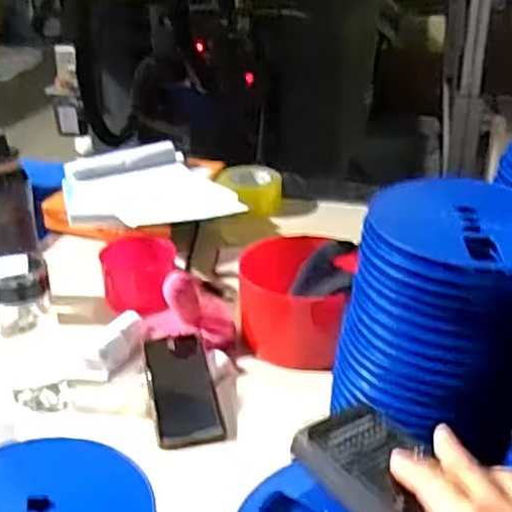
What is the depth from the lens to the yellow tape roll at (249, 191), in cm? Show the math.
Edge pixels: (215, 180), (282, 180)
Real size parallel to the image plane ≈ 12.2 cm
Size in the image = 282 - 215 = 67 px
Focal length ≈ 710 px
Distance = focal length × real size / size in the image = 710 × 12.2 / 67 = 129.3 cm
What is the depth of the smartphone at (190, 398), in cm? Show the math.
Edge pixels: (175, 336), (195, 445)
Real size parallel to the image plane ≈ 12.9 cm
Size in the image = √((195 - 175)² + (445 - 336)²) = 111 px
Distance = focal length × real size / size in the image = 710 × 12.9 / 111 = 82.5 cm
